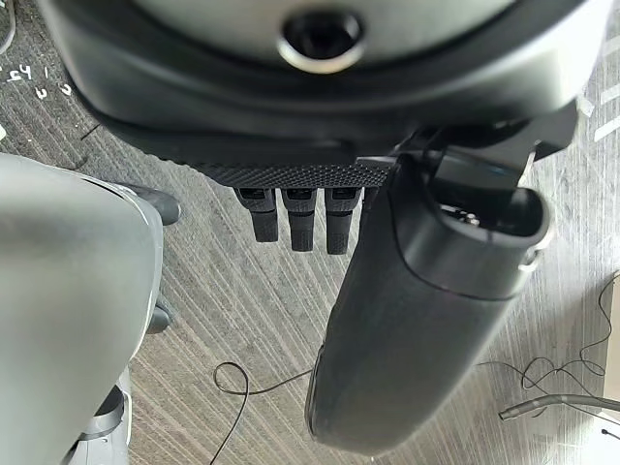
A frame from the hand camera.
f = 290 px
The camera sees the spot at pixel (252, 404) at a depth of 70.4 cm.
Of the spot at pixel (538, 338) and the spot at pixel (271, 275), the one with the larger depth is the spot at pixel (538, 338).
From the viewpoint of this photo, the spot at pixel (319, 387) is 8.2 cm away.
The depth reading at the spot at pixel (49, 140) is 45.4 cm.
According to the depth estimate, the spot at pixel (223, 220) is 57.0 cm from the camera.
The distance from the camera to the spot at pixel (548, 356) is 109.8 cm.
